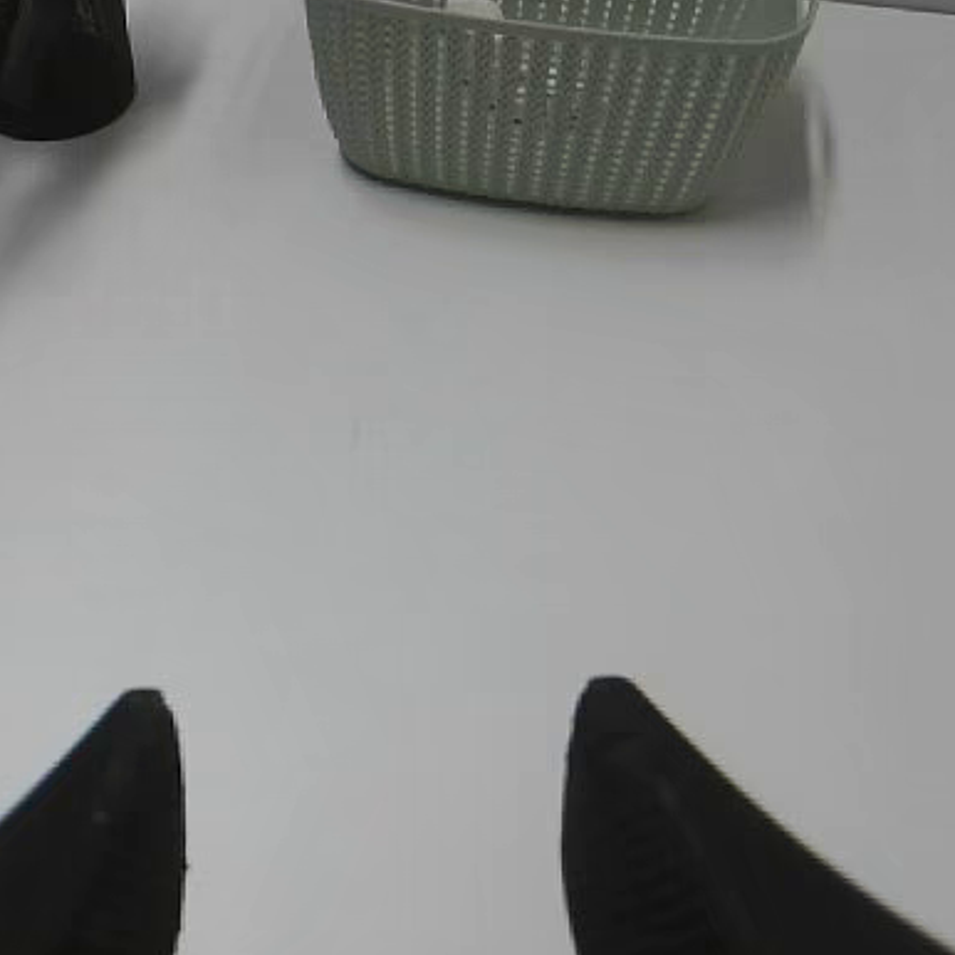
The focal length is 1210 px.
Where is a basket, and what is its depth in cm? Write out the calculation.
Location: (612, 92)
Edges: (322, 97), (768, 97)
Size in pixels = 768 - 322 = 446 px
Real size ≈ 17.6 cm
Depth = focal length · real size / size in pixels = 1210 · 17.6 / 446 = 47.7 cm
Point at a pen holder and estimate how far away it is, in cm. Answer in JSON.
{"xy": [38, 43], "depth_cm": 50.8}
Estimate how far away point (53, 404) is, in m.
0.440
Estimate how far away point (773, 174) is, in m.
0.535
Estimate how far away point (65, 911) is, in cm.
8.0
